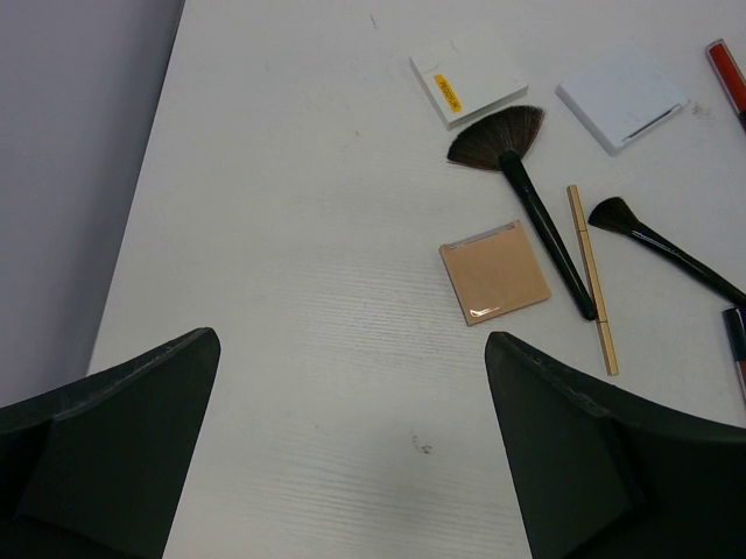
(1) For alignment with the gripper, which side of the frame should the black fan brush at 493,144 be shifted toward?
A) left B) right
Solution: A)
(2) To narrow the gripper's gap from the wooden pencil at 581,227, is a move to the left or to the right needed?
A) left B) right
Solution: B)
